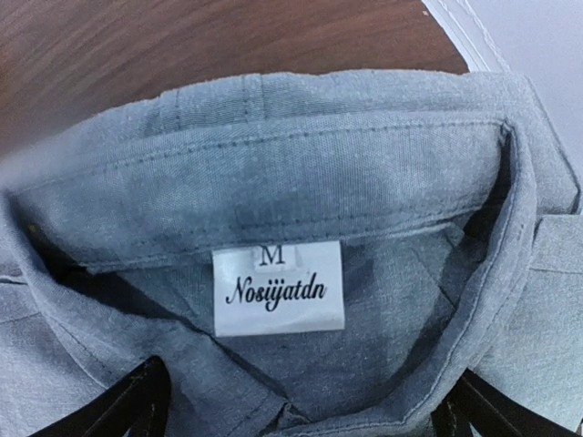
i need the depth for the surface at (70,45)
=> 10.4 centimetres
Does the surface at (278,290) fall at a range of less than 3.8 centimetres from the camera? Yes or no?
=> No
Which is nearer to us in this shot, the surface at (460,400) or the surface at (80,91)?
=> The surface at (460,400)
